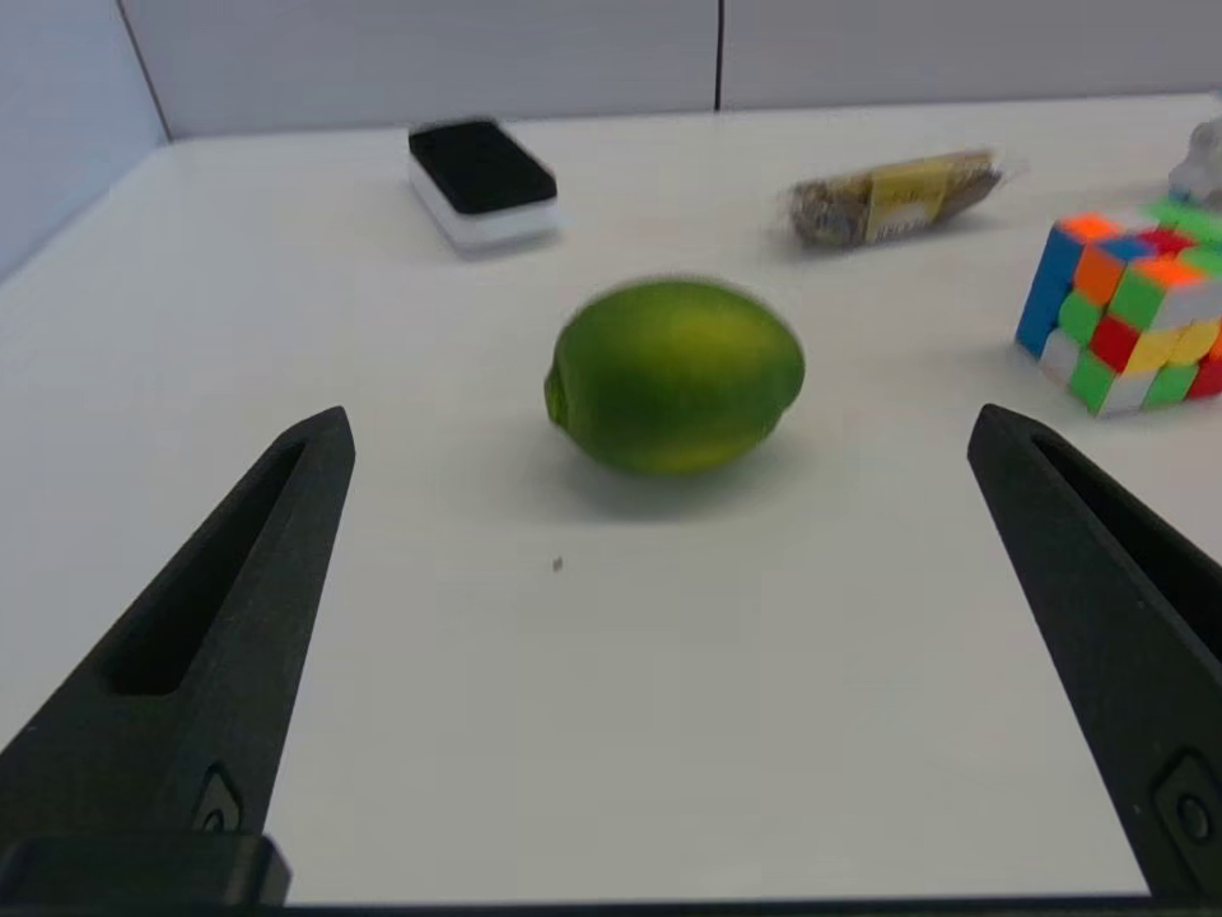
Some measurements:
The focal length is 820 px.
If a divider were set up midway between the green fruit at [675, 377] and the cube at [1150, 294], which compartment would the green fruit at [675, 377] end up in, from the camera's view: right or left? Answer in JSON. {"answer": "left"}
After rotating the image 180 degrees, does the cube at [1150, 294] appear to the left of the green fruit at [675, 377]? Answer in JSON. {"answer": "yes"}
